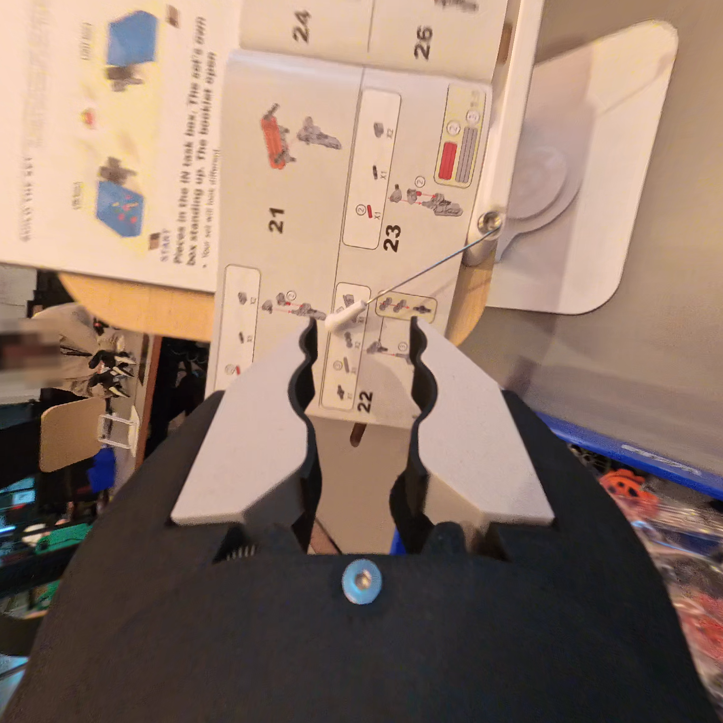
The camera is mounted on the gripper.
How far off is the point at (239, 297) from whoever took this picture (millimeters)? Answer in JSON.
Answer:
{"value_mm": 168}
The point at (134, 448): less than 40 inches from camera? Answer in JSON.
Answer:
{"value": false}
